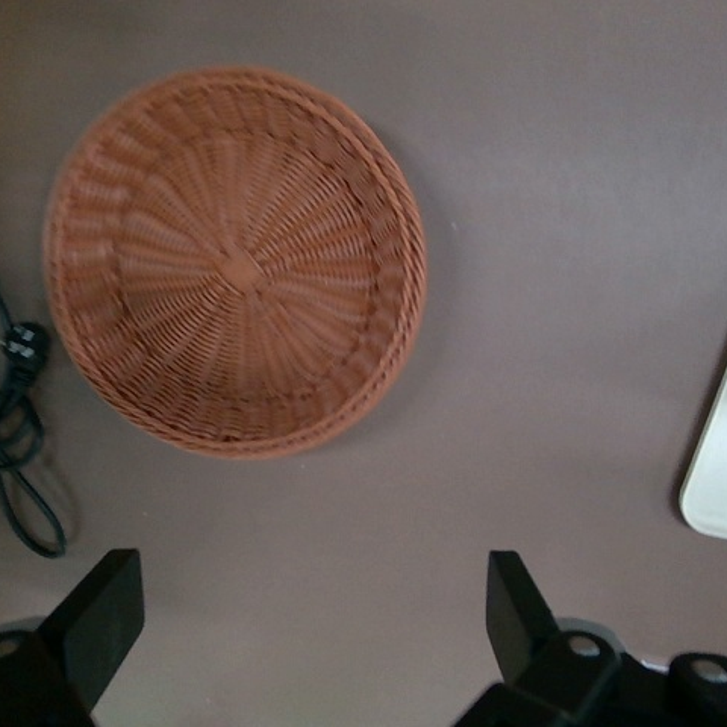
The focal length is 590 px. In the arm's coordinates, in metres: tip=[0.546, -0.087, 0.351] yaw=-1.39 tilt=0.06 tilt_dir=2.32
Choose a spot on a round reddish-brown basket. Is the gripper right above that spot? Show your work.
Round reddish-brown basket: pixel (235, 253)
Going straight down, the gripper lands at: (367, 357)
Offset right in the image ~ -0.110 m
Offset up in the image ~ 0.083 m
Image right, in the arm's axes = (cos(yaw), sin(yaw)) = (cos(-1.39), sin(-1.39)) = (0.180, -0.984)
Image up, in the arm's axes = (-sin(yaw), cos(yaw)) = (0.984, 0.180)
Move = offset right * image right + offset up * image up = -0.110 * (0.180, -0.984) + 0.083 * (0.984, 0.180) = (0.062, 0.123) m
Target = tip + move = (0.546, -0.087) + (0.062, 0.123) = (0.608, 0.036) m
Distance to move = sqrt(0.062**2 + 0.123**2) = 0.138 m
Lined up (within 0.02 m)? 0.138 >= 0.02, so no
